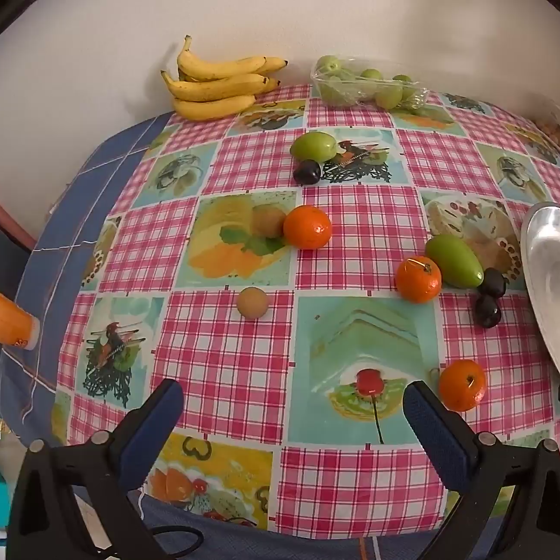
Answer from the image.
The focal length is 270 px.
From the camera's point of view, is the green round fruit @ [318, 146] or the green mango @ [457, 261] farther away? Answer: the green round fruit
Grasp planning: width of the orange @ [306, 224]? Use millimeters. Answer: 40 millimeters
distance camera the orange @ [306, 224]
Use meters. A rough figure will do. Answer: 0.21 meters
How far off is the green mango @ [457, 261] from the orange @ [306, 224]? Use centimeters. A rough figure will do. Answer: 13 centimeters
